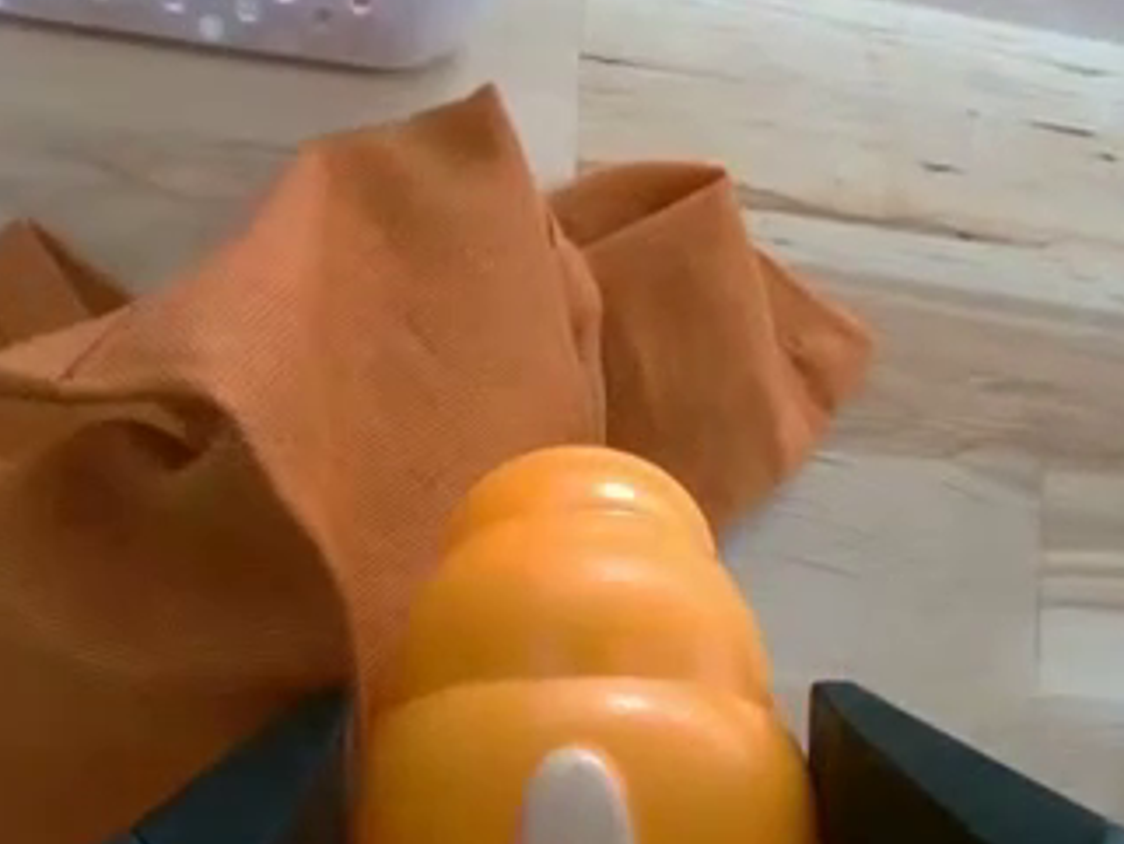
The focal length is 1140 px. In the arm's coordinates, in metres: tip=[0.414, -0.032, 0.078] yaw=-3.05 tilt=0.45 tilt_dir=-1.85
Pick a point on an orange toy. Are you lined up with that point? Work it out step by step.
Orange toy: at (586, 831)
Going straight down, the gripper lands at: (600, 732)
Gap right in the picture ≈ -0.008 m
Gap up in the picture ≈ -0.005 m
Picture right, in the arm's axes = (cos(yaw), sin(yaw)) = (cos(-3.05), sin(-3.05)) = (-0.996, -0.091)
Picture up, in the arm's axes = (-sin(yaw), cos(yaw)) = (0.091, -0.996)
Move = gap right × picture right + gap up × picture up = -0.008 × (-0.996, -0.091) + (-0.005) × (0.091, -0.996) = (0.008, 0.006) m
Goal = tip + move = (0.414, -0.032) + (0.008, 0.006) = (0.422, -0.026) m
Length of the move = √(0.008² + 0.006²) = 0.010 m
Lined up (within 0.02 m)? 0.010 < 0.02, so yes
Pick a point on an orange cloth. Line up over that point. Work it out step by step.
Orange cloth: at (71, 541)
Going straight down, the gripper lands at: (600, 732)
Gap right in the picture ≈ -0.056 m
Gap up in the picture ≈ 0.019 m
Picture right, in the arm's axes = (cos(yaw), sin(yaw)) = (cos(-3.05), sin(-3.05)) = (-0.996, -0.091)
Picture up, in the arm's axes = (-sin(yaw), cos(yaw)) = (0.091, -0.996)
Move = gap right × picture right + gap up × picture up = -0.056 × (-0.996, -0.091) + 0.019 × (0.091, -0.996) = (0.058, -0.014) m
Goal = tip + move = (0.414, -0.032) + (0.058, -0.014) = (0.472, -0.046) m
Length of the move = √(0.058² + (-0.014)²) = 0.060 m
Lined up before moving (within 0.02 m)? 0.060 ≥ 0.02, so no
